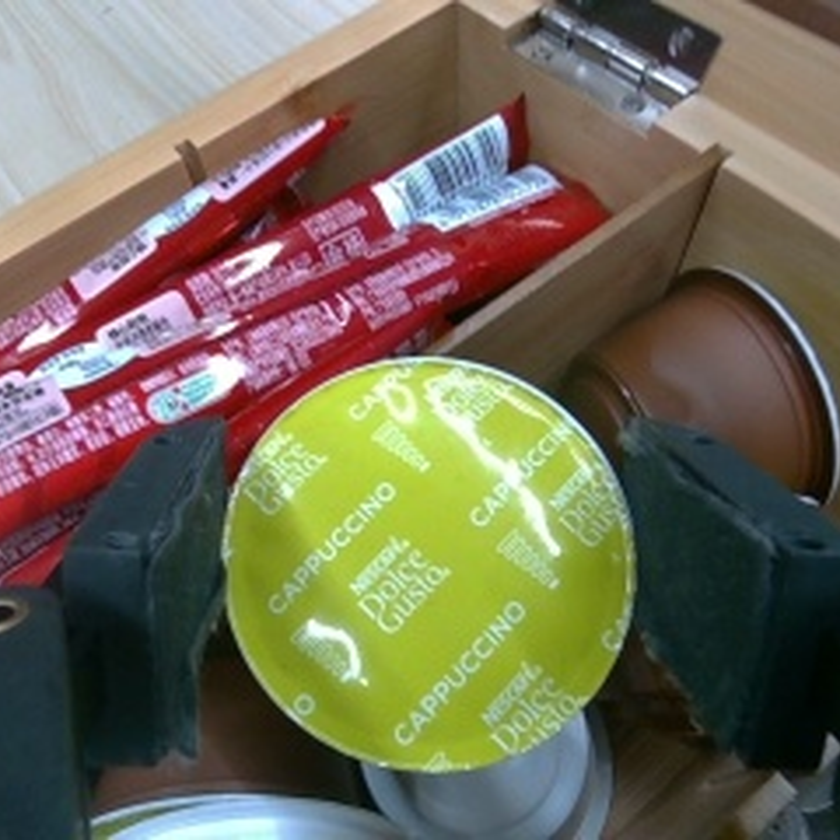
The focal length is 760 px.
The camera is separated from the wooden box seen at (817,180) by 126 millimetres.
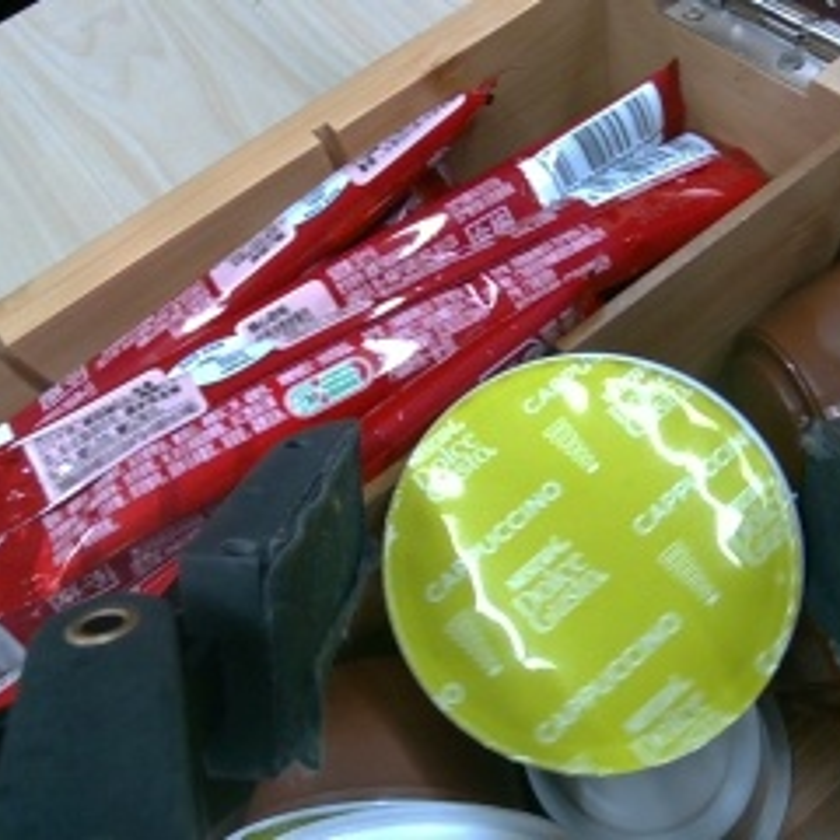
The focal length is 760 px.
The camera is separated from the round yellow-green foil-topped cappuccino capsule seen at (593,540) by 83 millimetres.
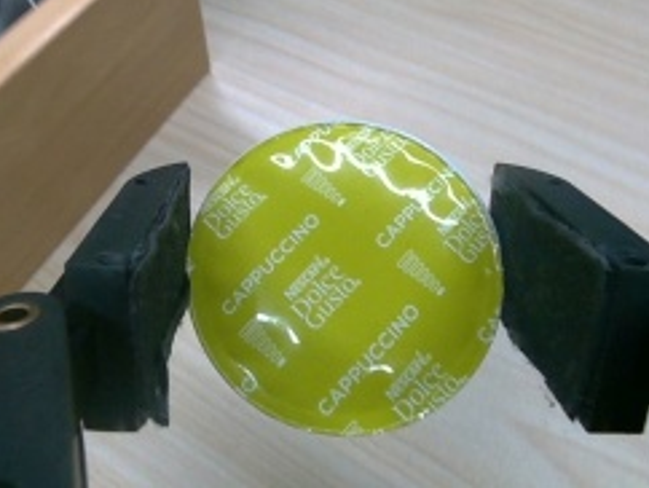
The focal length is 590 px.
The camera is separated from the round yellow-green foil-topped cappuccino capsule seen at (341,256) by 82 millimetres.
